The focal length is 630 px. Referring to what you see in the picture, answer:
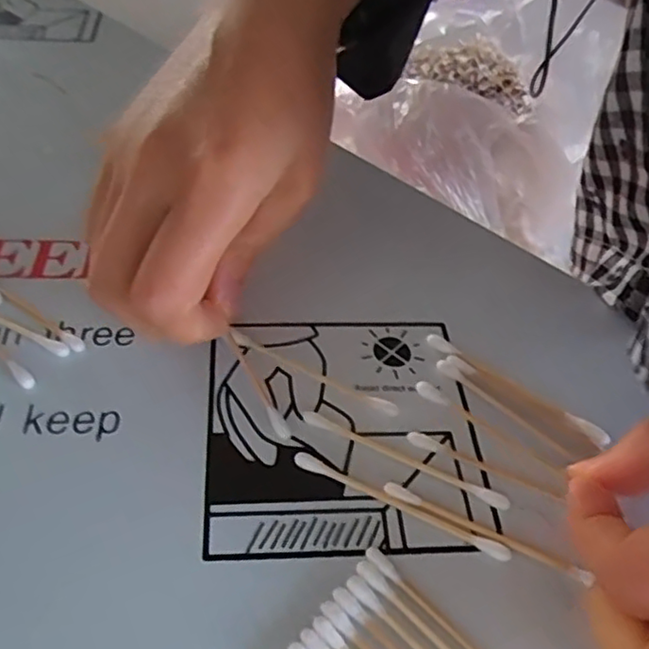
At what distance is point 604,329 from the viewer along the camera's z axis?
25.9 centimetres

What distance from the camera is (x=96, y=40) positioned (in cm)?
38.2

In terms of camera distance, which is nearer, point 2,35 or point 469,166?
point 2,35

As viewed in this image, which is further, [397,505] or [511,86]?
[511,86]

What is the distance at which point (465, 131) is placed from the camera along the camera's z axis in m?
0.62

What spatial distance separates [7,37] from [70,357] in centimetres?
27.0

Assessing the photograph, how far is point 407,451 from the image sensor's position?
0.21m

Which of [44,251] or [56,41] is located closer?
[44,251]

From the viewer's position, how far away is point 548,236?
801mm

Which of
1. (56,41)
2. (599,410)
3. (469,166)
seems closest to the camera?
(599,410)

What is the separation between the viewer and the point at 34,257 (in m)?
0.26

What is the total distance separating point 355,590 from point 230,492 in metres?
0.05

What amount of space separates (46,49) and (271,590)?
1.146 ft

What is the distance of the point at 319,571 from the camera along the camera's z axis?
188mm

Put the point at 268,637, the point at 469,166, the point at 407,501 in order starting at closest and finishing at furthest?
1. the point at 268,637
2. the point at 407,501
3. the point at 469,166

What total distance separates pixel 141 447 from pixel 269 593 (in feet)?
0.21

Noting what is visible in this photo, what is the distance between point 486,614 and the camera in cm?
19.1

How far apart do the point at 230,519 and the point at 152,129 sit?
12.6cm

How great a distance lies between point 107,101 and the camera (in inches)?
13.72

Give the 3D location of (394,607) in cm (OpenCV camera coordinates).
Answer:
(2.0, 7.9, 18.0)

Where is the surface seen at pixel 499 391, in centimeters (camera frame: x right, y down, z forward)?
(6.4, 2.4, 23.0)

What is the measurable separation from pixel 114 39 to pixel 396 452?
31.7cm

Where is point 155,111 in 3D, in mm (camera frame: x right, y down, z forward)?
(-57, -72, 209)
